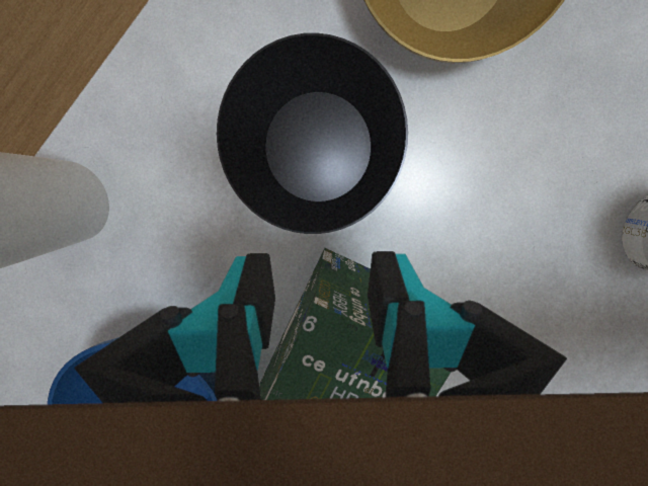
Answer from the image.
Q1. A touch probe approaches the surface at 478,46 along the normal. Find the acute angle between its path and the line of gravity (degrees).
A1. 45°

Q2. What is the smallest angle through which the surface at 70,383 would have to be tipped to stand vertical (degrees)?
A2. 15°

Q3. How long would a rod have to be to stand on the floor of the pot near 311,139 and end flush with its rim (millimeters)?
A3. 61 mm

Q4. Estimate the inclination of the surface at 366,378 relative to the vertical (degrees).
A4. 90°

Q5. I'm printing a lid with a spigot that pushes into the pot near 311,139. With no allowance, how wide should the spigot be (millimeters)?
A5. 107 mm

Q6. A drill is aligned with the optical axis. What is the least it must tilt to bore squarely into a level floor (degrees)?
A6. 12°

